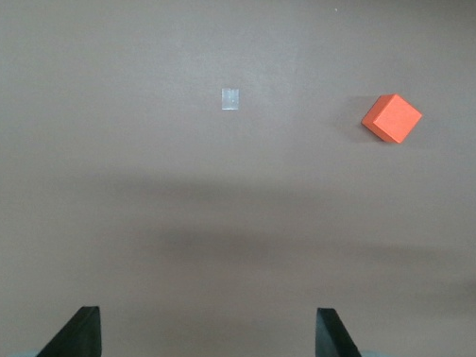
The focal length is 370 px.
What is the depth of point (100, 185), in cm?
55.3
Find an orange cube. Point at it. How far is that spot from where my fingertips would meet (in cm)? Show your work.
Where the fingertips would meet: at (209, 316), depth ≈ 16.4 cm
Orange cube: at (392, 117), depth ≈ 49.5 cm
Ahead = object depth − fingertip depth = 49.5 − 16.4 = 33.1 cm
Right of the fingertips ≈ 22.7 cm
Down from the fingertips ≈ -14.4 cm
Straight-line distance = √(ahead² + right² + down²) = √(33.1² + 22.7² + (-14.4)²) = 42.6 cm
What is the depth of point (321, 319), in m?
0.146
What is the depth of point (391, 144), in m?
0.549
